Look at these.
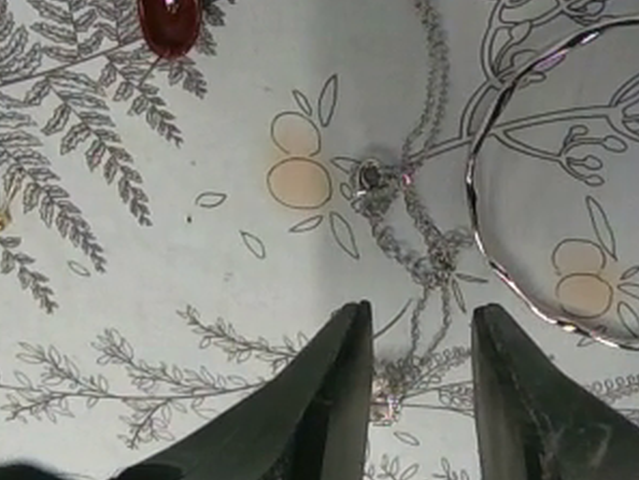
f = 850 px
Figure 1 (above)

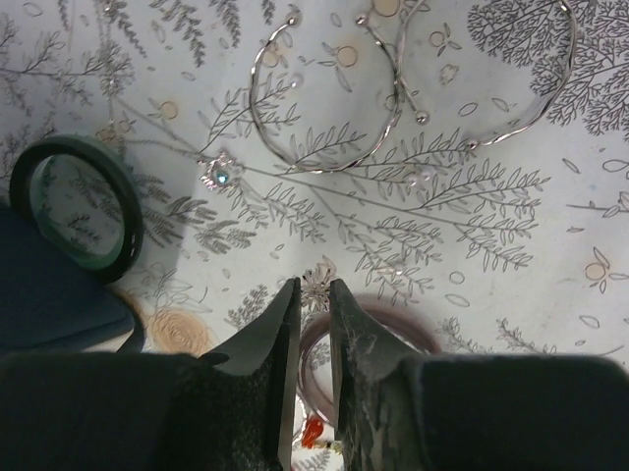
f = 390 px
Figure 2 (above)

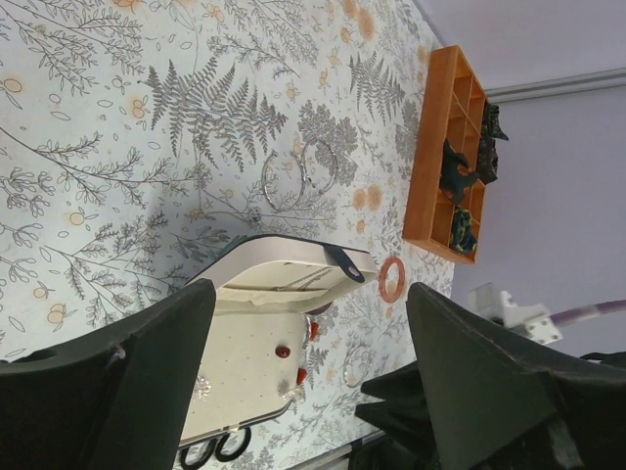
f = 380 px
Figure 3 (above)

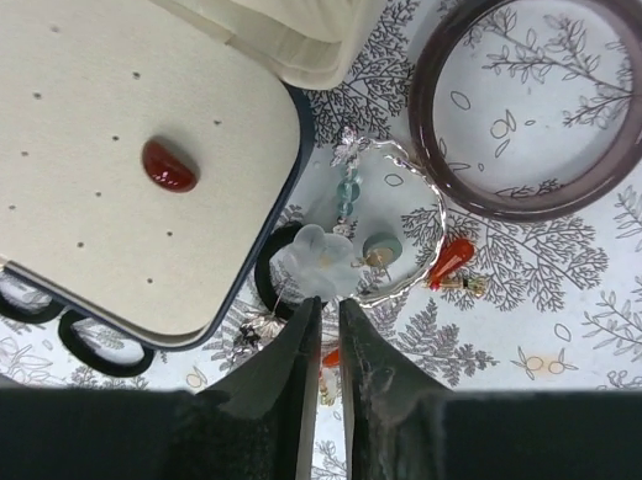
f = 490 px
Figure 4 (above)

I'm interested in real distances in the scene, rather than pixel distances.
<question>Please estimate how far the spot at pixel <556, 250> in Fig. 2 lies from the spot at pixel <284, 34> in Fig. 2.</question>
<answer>14.6 centimetres</answer>
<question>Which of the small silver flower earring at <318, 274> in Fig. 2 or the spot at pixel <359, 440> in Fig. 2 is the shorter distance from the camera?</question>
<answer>the spot at pixel <359, 440> in Fig. 2</answer>
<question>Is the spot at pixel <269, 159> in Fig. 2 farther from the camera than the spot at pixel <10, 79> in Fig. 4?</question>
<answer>yes</answer>
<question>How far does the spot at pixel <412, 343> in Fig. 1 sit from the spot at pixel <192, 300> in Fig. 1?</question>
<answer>4.8 centimetres</answer>
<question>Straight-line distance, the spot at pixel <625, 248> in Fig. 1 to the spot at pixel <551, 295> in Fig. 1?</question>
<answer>1.7 centimetres</answer>
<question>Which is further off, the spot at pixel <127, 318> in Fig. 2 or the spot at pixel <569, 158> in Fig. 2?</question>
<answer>the spot at pixel <127, 318> in Fig. 2</answer>
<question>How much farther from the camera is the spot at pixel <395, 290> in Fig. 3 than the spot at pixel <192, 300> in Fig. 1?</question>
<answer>45.5 centimetres</answer>
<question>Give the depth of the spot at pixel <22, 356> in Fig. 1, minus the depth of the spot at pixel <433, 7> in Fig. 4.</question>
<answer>5.8 centimetres</answer>
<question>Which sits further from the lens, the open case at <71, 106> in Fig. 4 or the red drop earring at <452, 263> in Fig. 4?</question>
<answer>the red drop earring</answer>
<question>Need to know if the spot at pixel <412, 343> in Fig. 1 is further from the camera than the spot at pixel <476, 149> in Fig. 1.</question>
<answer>yes</answer>
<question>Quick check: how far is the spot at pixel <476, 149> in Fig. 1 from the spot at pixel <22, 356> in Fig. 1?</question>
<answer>12.4 centimetres</answer>
